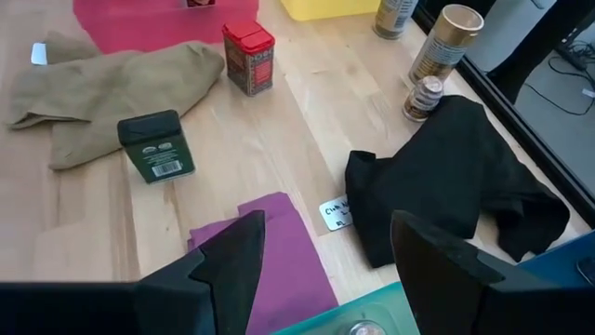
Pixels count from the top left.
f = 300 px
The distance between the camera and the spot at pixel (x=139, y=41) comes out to forty-four centimetres.
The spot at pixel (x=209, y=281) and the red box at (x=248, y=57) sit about thirty-six centimetres from each other.
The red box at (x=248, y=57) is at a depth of thirty-eight centimetres.
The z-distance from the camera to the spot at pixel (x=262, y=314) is twenty-five centimetres.
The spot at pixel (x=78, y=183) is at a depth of thirty-four centimetres.
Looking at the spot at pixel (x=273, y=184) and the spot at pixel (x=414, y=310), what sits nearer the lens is the spot at pixel (x=414, y=310).
